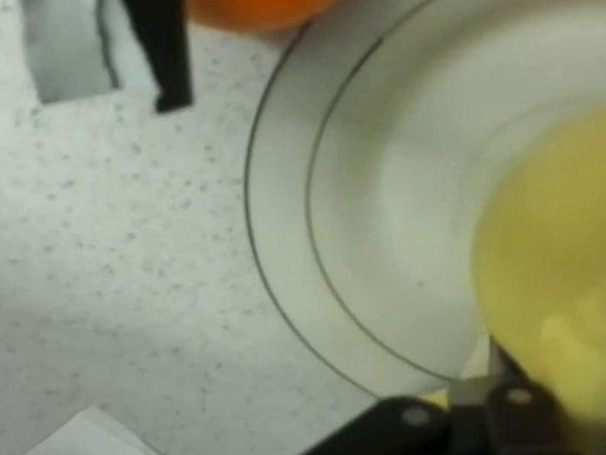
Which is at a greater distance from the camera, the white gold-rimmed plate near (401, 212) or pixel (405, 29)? The white gold-rimmed plate near (401, 212).
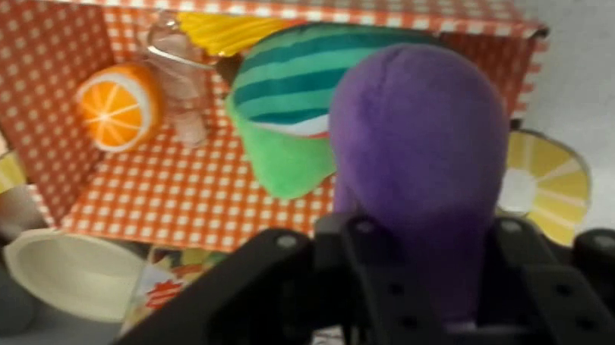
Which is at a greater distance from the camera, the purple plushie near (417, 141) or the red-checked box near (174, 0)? The red-checked box.
